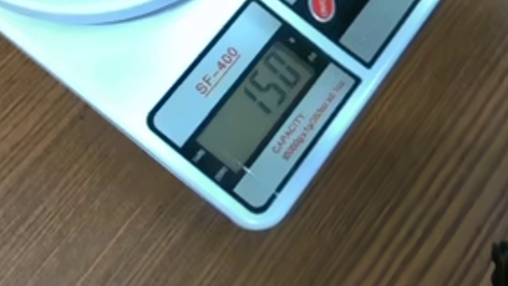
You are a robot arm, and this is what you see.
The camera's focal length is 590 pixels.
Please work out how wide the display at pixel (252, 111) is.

2.0 cm.

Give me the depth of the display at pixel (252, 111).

22.5 cm.

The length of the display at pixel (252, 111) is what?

5.0 cm.

